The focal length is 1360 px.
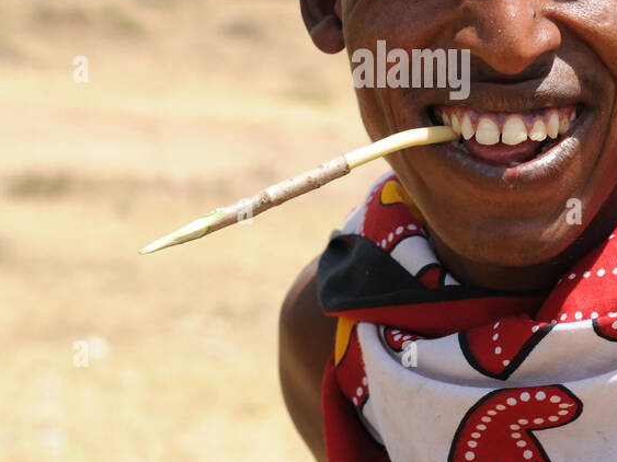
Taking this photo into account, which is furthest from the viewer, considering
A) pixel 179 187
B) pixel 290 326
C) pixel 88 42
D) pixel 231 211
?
pixel 88 42

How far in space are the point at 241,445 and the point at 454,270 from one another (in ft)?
13.7

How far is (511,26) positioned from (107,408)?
486cm

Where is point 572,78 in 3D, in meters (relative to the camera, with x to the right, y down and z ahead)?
(0.27, -0.16, 1.37)

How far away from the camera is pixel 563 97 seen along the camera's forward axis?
1.37m

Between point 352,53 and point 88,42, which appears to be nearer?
point 352,53

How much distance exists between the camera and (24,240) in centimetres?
848

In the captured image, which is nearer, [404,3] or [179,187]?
[404,3]

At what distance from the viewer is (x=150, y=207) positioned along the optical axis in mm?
9302

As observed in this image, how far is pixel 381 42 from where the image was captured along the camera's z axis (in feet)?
4.76

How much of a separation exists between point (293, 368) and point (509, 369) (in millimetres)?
687

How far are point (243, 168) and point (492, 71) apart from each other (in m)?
9.19

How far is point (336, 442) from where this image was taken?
1.69 meters

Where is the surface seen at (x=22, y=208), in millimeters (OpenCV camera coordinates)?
(-1897, -157, 9240)

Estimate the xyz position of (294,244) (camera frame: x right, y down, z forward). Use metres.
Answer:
(-0.09, 0.08, 8.51)

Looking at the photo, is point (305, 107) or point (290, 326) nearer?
point (290, 326)

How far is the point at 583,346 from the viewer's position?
1381mm

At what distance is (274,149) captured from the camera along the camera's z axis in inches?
446

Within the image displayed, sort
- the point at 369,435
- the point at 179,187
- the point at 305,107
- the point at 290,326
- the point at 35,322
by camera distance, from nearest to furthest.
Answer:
1. the point at 369,435
2. the point at 290,326
3. the point at 35,322
4. the point at 179,187
5. the point at 305,107

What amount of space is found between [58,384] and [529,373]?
499cm

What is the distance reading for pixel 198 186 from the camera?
980 centimetres

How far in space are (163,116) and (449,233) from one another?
11.5m

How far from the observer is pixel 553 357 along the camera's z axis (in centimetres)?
140
